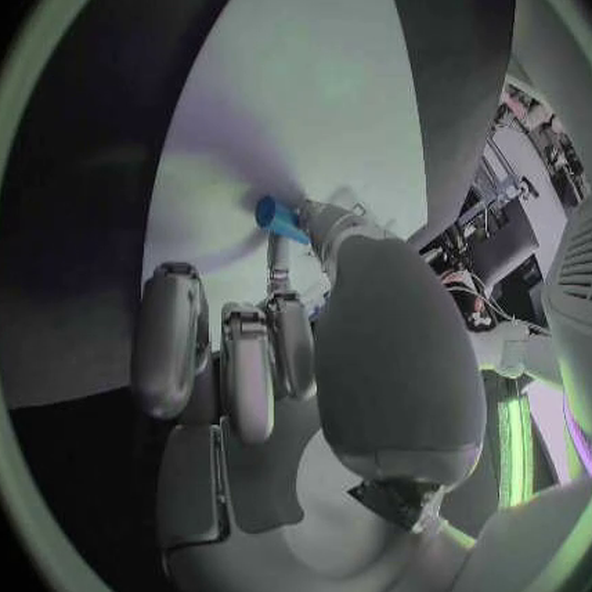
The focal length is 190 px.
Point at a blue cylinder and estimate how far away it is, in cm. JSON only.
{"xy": [270, 215], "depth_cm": 10.0}
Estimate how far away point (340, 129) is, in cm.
8.4
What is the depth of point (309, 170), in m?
0.099
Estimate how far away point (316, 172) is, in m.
0.102
